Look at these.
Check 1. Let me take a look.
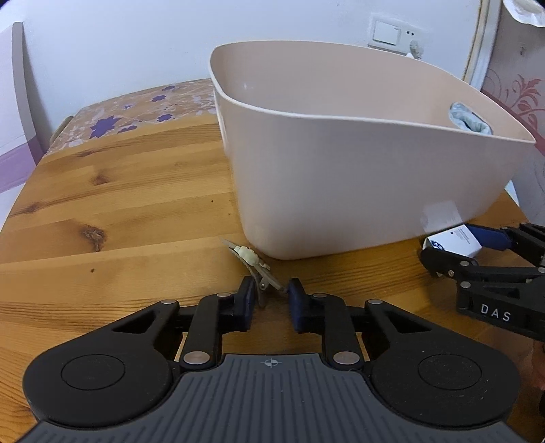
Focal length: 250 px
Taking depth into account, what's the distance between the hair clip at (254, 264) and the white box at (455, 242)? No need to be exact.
17 cm
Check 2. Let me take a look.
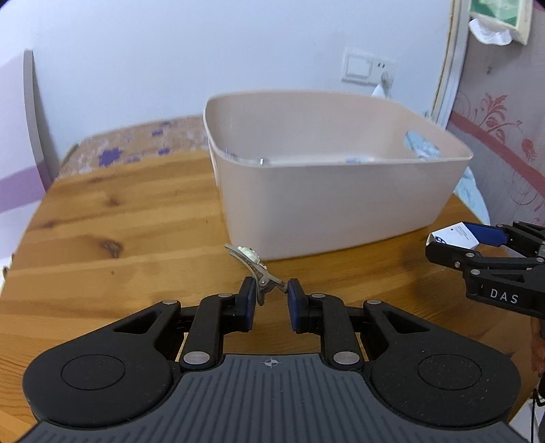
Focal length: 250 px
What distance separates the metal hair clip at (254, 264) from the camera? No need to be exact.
15 cm
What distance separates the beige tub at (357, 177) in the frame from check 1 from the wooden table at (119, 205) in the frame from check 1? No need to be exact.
22 cm
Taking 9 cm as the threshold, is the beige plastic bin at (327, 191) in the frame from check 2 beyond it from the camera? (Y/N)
Y
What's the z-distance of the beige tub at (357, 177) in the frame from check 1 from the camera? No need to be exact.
11 cm
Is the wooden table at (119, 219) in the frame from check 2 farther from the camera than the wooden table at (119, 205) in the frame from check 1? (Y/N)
Y
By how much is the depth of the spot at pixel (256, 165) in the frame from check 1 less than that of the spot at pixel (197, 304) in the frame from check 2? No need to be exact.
10 cm
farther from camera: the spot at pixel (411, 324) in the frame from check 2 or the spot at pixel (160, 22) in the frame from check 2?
the spot at pixel (160, 22) in the frame from check 2
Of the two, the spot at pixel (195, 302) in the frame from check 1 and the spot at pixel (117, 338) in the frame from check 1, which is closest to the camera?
the spot at pixel (117, 338) in the frame from check 1
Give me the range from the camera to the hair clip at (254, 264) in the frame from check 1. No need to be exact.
17 cm
